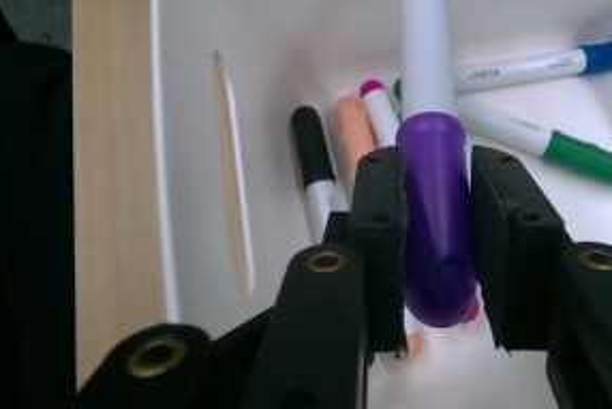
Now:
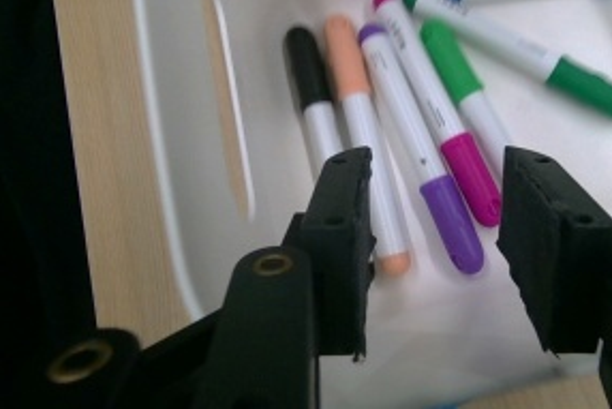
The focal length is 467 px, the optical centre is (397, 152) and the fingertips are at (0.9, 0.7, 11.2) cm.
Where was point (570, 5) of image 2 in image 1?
[560, 88]
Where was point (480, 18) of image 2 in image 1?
[475, 102]
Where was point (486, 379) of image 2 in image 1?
out of view
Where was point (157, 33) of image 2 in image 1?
[174, 105]
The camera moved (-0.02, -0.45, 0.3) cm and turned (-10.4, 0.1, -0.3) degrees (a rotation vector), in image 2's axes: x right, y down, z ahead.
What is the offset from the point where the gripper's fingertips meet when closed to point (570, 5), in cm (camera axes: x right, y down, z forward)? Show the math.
Match in image 1: (560, 88)
Lens distortion: small
Corrected for the turn = (560, 88) rotated by (10.4, -0.1, 0.3) degrees = (567, -1)
Disparity in y = -1 - 5 = -6 px, too small to triangulate
Depth: about 26.5 cm
Right of the camera = (x - centre x) * depth / focal length = (570 - 397) * 26.5 / 467 = 9.8 cm
Down from the camera = (y - centre y) * depth / focal length = (5 - 152) * 26.5 / 467 = -8.3 cm
Offset = (right, down, depth) - fingertips = (9.8, -8.3, 26.5) - (0.9, 0.7, 11.2) = (8.9, -9.0, 15.3) cm
Between the fingers? no
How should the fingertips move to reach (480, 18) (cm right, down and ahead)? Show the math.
Match in image 1: (475, 102)
Lens distortion: small
Corrected for the turn = (475, 102) rotated by (10.4, -0.1, 0.3) degrees = (478, 14)
Disparity in y = 14 - 18 = -4 px, too small to triangulate
Depth: about 24.6 cm
Right of the camera = (x - centre x) * depth / focal length = (480 - 397) * 24.6 / 467 = 4.4 cm
Down from the camera = (y - centre y) * depth / focal length = (18 - 152) * 24.6 / 467 = -7.1 cm
Offset = (right, down, depth) - fingertips = (4.4, -7.1, 24.6) - (0.9, 0.7, 11.2) = (3.5, -7.8, 13.4) cm
Between the fingers? no
